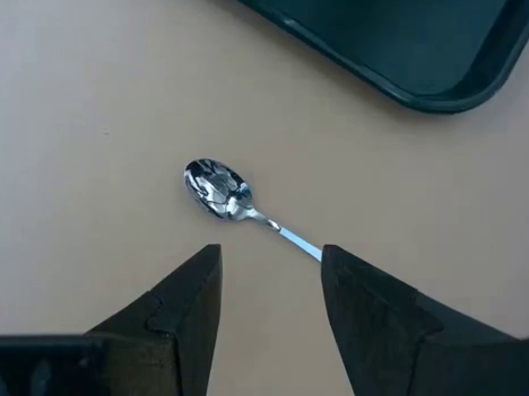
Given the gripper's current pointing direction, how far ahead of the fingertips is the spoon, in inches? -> 5.9 in
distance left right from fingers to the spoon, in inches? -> Left: 1.0 in
